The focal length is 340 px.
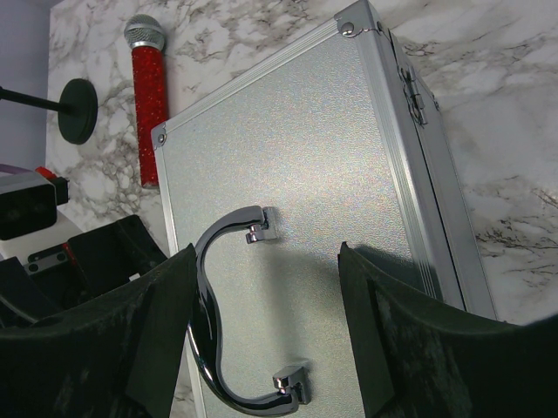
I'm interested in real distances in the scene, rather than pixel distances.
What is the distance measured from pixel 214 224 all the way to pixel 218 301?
5.4cm

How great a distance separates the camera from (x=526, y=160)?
24.5cm

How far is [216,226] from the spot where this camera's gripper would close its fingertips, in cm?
3.4

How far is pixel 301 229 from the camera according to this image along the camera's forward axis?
0.547ft

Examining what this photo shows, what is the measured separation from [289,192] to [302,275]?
41 millimetres

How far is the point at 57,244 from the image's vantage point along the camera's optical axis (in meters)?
0.27

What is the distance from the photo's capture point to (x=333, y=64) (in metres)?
0.16

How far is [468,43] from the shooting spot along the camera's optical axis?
10.45 inches

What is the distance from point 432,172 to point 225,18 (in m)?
0.35

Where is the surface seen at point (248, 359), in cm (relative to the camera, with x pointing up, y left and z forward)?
(-8.0, 1.8, 18.5)

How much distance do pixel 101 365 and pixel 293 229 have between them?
110 millimetres

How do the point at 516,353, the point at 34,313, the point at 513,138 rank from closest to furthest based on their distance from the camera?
the point at 516,353 → the point at 34,313 → the point at 513,138

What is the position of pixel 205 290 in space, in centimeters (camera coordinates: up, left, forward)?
(-3.5, 3.4, 15.2)

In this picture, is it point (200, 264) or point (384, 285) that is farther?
point (200, 264)

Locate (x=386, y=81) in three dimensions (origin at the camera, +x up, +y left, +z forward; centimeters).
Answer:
(5.5, -4.5, 14.4)

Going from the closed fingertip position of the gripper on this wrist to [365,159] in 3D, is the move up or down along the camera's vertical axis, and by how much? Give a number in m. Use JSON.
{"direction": "up", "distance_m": 0.042}

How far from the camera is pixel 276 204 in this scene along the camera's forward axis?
17.5 centimetres

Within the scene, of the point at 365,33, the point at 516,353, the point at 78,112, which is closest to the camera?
the point at 516,353

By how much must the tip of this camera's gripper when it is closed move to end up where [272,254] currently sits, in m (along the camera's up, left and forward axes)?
(-0.003, -0.002, 0.027)

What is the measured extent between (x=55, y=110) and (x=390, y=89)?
62.4 cm

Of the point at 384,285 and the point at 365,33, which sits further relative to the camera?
the point at 365,33

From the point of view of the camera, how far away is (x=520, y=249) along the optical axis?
246 mm

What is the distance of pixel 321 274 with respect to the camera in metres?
0.16

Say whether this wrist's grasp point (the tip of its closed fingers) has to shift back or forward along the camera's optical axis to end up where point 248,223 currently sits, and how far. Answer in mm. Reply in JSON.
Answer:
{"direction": "forward", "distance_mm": 22}

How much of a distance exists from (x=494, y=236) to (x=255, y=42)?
31.3cm

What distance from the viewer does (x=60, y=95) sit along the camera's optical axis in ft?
2.14
